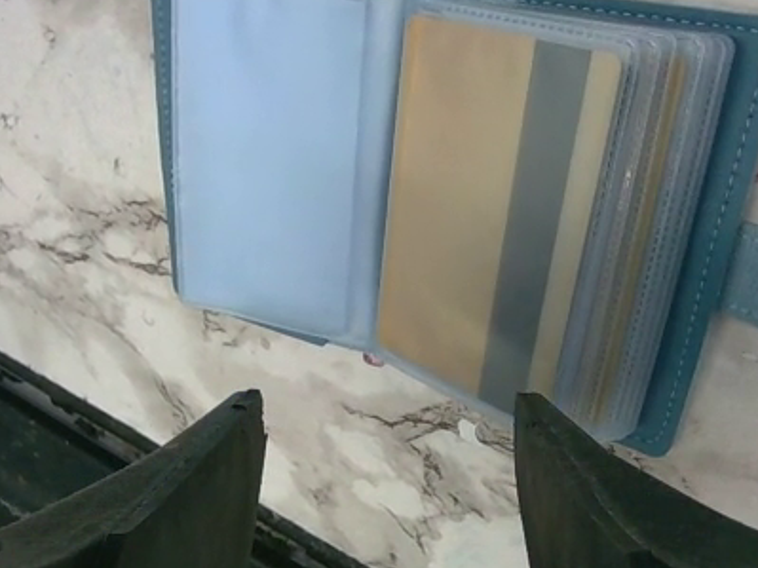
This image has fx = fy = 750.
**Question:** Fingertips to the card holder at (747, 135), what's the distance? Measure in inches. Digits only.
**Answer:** 3.6

